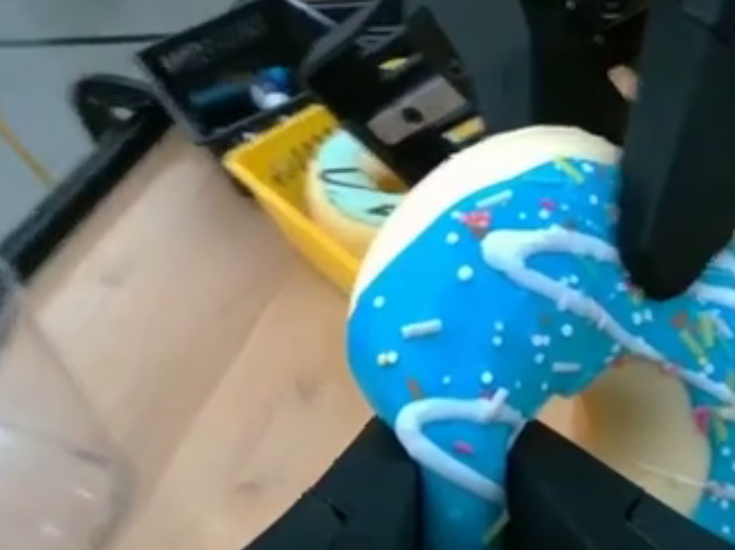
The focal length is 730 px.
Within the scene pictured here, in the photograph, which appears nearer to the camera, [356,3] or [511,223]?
[511,223]

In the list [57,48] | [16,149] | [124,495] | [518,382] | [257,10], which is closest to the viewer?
[518,382]

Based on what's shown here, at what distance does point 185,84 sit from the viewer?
1.649 ft

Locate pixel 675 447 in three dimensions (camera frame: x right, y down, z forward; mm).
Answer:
(45, 25, 104)

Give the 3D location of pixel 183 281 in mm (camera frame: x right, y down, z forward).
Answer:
(-97, 4, 386)

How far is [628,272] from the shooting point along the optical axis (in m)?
0.095

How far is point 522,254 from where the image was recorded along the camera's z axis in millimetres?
89

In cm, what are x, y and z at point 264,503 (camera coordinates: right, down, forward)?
(-3.9, 8.7, 27.5)

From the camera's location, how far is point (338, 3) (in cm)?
55.9

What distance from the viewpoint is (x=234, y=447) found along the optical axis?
0.979ft

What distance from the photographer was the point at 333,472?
3.15 inches

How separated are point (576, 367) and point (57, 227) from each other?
408 millimetres

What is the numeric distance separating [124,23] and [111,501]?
3316 mm

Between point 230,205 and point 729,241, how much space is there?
354 millimetres

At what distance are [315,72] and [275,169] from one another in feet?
0.541

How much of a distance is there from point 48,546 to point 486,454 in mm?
258

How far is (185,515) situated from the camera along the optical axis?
280 millimetres

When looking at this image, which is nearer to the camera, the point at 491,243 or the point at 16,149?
the point at 491,243

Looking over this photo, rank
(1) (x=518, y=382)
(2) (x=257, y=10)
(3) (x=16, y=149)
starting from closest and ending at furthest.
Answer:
(1) (x=518, y=382)
(2) (x=257, y=10)
(3) (x=16, y=149)

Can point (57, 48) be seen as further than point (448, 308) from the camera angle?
Yes

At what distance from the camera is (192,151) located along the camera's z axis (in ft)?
1.590

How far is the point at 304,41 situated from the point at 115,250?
0.186 m

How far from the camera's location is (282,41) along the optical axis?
515 mm
